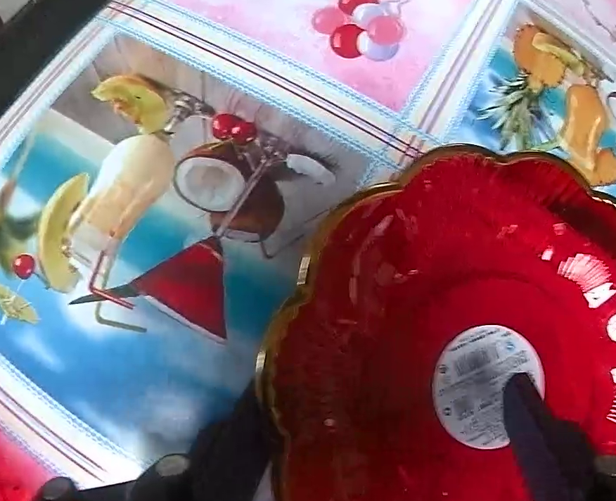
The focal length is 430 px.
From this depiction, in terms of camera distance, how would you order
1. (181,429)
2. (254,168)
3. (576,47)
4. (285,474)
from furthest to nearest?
(576,47), (254,168), (181,429), (285,474)

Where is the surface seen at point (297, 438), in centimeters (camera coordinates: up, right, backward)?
(-4.8, -0.4, -10.5)

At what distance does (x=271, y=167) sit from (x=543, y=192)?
0.308ft

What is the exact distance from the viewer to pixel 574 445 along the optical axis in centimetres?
7.3

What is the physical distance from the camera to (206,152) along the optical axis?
146 millimetres

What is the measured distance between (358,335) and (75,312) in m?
0.091

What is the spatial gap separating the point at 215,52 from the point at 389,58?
7.2 centimetres

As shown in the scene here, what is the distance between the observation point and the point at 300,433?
0.351 ft

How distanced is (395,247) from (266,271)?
0.041m

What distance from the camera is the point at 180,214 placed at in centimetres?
13.8

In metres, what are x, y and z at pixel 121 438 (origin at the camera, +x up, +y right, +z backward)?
(-0.055, -0.060, -0.116)

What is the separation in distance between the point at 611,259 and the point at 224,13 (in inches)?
7.27

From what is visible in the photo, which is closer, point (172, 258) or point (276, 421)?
point (276, 421)

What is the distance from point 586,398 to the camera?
135 mm

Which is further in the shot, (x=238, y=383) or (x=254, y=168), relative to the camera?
(x=254, y=168)

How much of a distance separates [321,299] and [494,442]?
80 millimetres

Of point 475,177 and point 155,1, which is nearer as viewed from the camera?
point 475,177

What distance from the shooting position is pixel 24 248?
0.420 ft

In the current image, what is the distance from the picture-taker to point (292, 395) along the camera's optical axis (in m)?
0.107

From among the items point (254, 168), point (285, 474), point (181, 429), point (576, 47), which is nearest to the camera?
point (285, 474)

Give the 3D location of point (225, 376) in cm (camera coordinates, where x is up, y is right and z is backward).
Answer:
(-3.7, -2.6, -12.6)

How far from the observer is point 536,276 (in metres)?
0.139

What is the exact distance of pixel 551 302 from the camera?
0.139 meters
